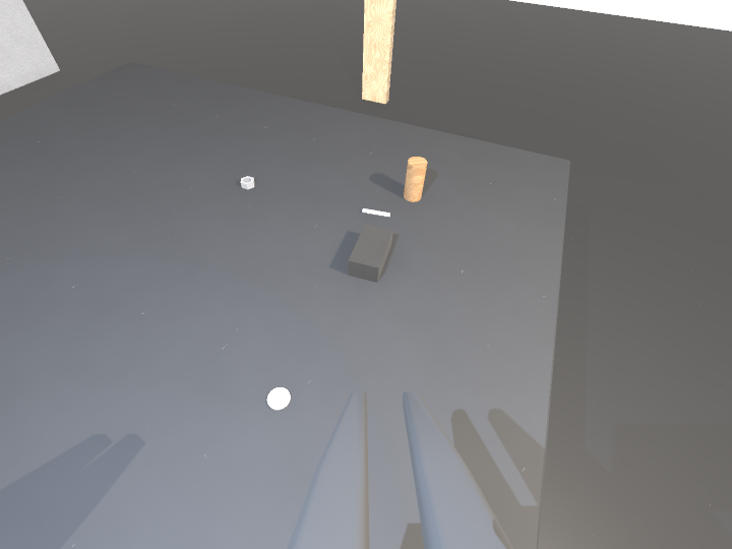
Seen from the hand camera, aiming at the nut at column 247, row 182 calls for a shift up.
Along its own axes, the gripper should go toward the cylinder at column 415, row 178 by 5.5 centimetres right and 5.9 centimetres up.
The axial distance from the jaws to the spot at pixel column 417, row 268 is 27.0 centimetres.
